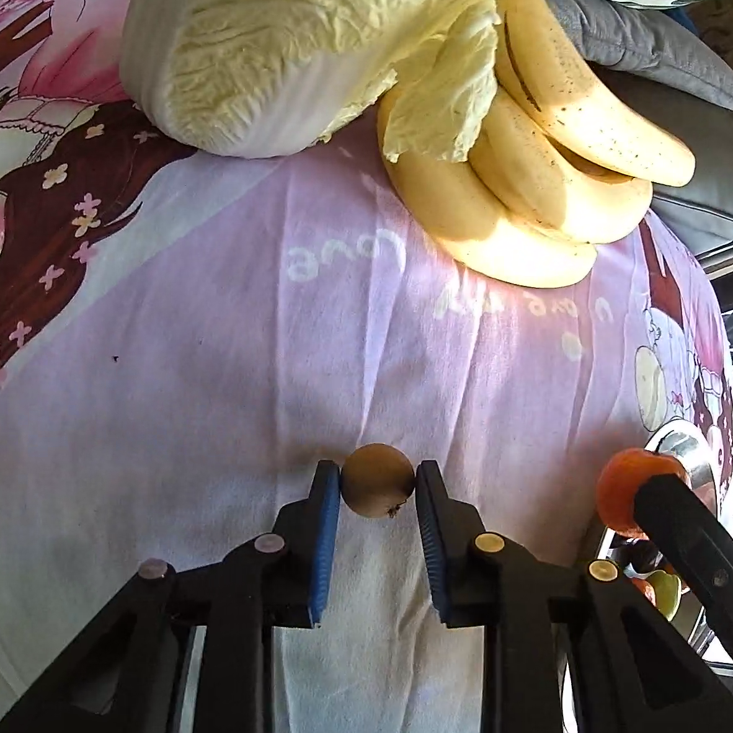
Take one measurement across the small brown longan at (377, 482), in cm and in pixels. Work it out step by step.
Real span ≈ 2.5 cm
Edge pixels: (377, 443), (377, 518)
Apparent span = 518 - 443 = 75 px
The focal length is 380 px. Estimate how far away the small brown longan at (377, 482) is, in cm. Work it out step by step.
Depth = focal length · real span / apparent span = 380 · 2.5 / 75 = 12.7 cm
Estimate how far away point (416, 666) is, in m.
0.128
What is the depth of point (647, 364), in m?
0.229
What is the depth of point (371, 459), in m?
0.120
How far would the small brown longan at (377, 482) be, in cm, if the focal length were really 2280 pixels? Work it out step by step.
Depth = focal length · real span / apparent span = 2280 · 2.5 / 75 = 76.0 cm
